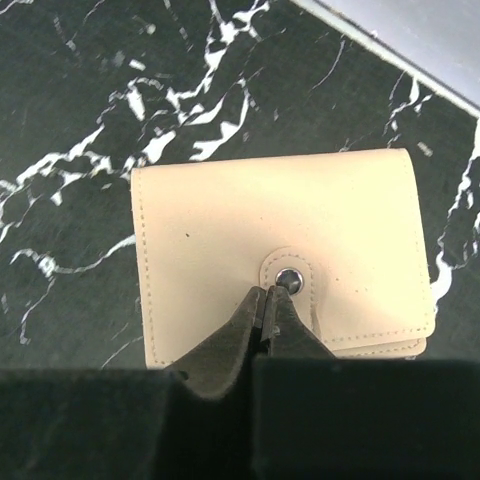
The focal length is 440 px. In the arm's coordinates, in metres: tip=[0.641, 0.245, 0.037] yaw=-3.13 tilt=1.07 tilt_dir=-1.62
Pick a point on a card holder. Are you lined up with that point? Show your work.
Card holder: pixel (274, 254)
Spot straight below the gripper: (263, 299)
Offset right in the image ≈ 0.003 m
Offset up in the image ≈ 0.014 m
Image right, in the arm's axes = (cos(yaw), sin(yaw)) = (cos(-3.13), sin(-3.13)) = (-1.000, -0.012)
Image up, in the arm's axes = (-sin(yaw), cos(yaw)) = (0.012, -1.000)
Move = offset right × image right + offset up × image up = 0.003 × (-1.000, -0.012) + 0.014 × (0.012, -1.000) = (-0.003, -0.014) m
Goal = tip + move = (0.641, 0.245) + (-0.003, -0.014) = (0.638, 0.231) m
Length of the move = √((-0.003)² + (-0.014)²) = 0.014 m
Lined up (within 0.02 m)? 0.014 < 0.02, so yes
